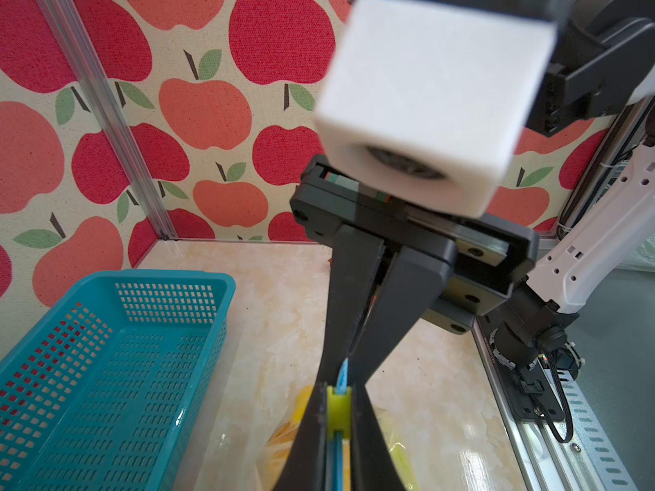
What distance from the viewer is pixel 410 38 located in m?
0.039

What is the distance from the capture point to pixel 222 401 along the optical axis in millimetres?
430

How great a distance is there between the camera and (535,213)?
0.652m

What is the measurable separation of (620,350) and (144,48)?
99.1cm

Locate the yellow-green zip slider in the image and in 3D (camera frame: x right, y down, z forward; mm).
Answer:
(339, 408), at (4, 47, 86)

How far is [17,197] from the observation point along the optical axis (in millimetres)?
455

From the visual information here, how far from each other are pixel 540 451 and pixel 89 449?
1.988 feet

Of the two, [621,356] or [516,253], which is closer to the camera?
[516,253]

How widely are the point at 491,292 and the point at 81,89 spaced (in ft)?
2.470

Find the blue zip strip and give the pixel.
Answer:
[343,374]

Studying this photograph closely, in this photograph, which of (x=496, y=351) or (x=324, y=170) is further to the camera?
(x=496, y=351)

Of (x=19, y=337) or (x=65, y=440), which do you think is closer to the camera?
(x=65, y=440)

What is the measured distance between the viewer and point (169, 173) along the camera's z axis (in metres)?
0.672

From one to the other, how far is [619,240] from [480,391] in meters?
0.266

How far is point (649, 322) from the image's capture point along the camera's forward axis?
1.620 feet

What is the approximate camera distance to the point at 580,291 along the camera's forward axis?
0.327m

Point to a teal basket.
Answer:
(90, 361)

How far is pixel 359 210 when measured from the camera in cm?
10.3

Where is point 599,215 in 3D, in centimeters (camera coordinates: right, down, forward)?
(32.6, -3.4, 31.5)

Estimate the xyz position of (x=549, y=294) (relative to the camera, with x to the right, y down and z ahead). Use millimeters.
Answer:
(286, 59, 343)
